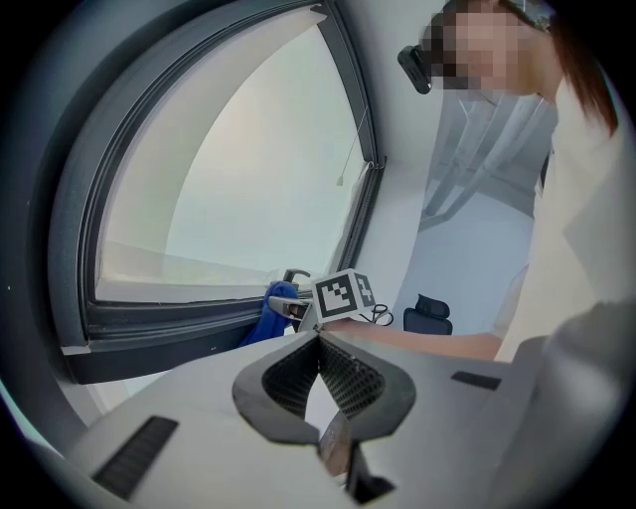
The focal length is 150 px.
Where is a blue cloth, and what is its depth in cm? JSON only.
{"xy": [269, 317], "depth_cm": 27.3}
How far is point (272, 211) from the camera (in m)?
0.327
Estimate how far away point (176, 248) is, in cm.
17.4
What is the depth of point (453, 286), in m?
1.316
